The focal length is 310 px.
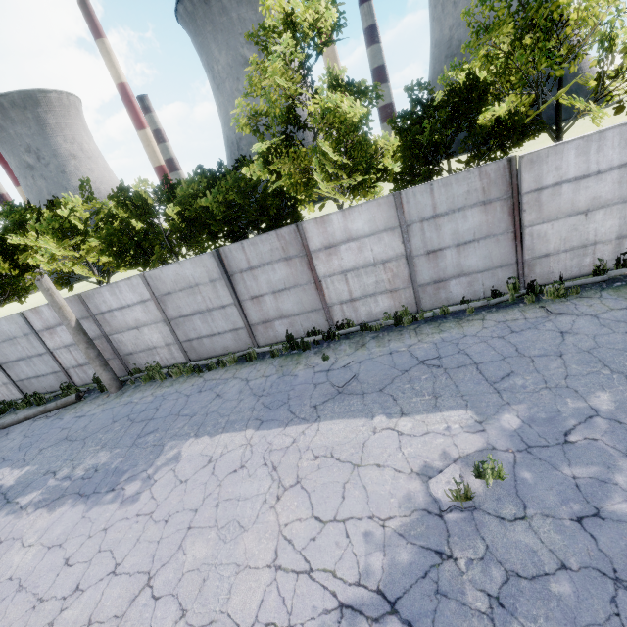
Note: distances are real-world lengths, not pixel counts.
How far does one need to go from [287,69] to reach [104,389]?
1305cm

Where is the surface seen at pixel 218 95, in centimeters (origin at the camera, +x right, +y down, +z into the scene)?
(-2066, -4763, 6850)

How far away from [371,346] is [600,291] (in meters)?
5.95

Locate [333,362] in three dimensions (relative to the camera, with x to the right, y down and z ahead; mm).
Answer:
(573, 1412, 8945)

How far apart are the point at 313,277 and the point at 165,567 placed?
25.1ft

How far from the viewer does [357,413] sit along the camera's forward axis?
6824 mm

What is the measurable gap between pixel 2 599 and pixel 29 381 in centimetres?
1123

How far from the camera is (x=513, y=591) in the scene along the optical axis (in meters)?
3.53

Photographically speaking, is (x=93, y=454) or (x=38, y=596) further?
(x=93, y=454)

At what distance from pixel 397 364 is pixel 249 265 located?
18.4 ft

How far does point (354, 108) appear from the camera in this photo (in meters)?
9.66

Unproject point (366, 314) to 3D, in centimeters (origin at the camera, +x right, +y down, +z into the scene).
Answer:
(176, 5, 1030)

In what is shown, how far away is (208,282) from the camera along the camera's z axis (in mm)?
10578

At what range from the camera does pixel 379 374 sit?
7.80 m

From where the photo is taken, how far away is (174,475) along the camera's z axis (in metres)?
6.88

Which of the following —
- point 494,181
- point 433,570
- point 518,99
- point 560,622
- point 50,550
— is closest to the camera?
point 560,622

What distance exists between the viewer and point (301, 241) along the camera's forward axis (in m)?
9.70

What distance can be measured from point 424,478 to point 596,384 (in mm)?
3590

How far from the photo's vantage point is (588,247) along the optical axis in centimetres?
848

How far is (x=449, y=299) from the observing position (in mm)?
9688

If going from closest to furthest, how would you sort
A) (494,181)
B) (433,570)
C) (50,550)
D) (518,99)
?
(433,570) → (50,550) → (494,181) → (518,99)

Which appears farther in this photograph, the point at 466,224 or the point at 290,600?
the point at 466,224

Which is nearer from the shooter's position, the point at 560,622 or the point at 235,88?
the point at 560,622
